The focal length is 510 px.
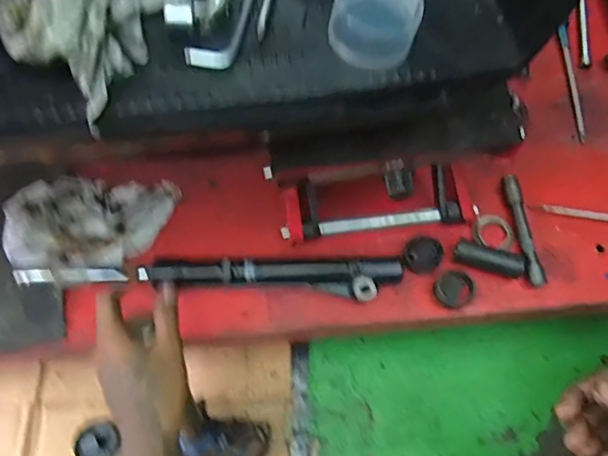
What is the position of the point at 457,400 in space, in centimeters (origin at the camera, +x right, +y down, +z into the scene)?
(21.3, 23.8, 70.1)

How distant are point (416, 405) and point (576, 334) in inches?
9.94

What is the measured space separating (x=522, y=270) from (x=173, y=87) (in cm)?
45.9

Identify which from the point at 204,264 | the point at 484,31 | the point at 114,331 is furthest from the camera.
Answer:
the point at 204,264

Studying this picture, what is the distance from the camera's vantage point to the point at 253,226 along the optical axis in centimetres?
63.9

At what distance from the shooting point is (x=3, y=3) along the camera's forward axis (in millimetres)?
290

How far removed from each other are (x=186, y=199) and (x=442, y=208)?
329mm

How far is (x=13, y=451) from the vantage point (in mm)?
678

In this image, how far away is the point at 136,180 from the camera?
66.6cm

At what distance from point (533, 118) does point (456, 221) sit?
0.687 ft

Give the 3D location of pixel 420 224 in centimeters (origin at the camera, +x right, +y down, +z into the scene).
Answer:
(14.6, -0.4, 63.4)

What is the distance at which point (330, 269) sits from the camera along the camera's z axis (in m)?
0.59

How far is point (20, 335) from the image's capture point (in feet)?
2.01

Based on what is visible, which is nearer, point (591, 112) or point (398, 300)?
point (398, 300)

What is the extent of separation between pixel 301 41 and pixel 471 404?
0.56 m

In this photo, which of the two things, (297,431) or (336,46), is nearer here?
(336,46)

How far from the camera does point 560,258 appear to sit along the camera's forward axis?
62.7cm

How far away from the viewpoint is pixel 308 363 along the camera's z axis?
72.3cm

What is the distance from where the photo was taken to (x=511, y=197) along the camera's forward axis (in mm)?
646

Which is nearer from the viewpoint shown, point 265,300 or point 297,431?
point 265,300

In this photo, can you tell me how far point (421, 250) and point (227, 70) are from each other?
1.155 feet

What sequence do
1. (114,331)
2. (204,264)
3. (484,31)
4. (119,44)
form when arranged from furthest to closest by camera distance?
(204,264) → (114,331) → (484,31) → (119,44)

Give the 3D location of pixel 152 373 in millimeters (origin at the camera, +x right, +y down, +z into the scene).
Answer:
(-126, 121, 420)
